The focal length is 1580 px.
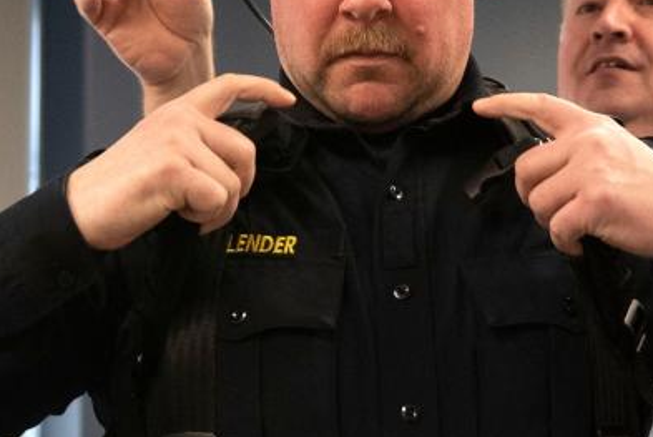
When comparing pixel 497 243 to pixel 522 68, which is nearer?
pixel 497 243

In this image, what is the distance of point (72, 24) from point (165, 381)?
8.87 ft

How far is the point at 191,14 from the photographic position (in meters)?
1.43

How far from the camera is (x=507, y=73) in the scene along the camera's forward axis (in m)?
4.26

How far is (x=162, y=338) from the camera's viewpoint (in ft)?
3.77

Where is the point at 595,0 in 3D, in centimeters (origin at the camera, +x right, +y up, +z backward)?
(36, 29, -209)

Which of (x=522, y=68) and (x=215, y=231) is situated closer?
(x=215, y=231)

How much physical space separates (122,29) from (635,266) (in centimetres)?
51

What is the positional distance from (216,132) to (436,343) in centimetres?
23

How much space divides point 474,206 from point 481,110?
0.35 ft

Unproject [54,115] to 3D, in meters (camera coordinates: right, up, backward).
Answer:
(-0.65, 0.25, -3.81)

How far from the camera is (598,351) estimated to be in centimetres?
115

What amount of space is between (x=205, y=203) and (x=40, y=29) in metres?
2.94

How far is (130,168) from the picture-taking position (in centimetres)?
108

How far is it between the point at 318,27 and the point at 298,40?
2 centimetres

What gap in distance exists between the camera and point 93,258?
111 centimetres

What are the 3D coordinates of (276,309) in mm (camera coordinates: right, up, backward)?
(-36, -66, -1151)

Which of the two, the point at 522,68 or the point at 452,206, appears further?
the point at 522,68

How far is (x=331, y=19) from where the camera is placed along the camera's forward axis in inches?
47.1

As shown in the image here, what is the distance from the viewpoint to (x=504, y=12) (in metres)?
4.28

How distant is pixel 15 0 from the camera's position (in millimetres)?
3883
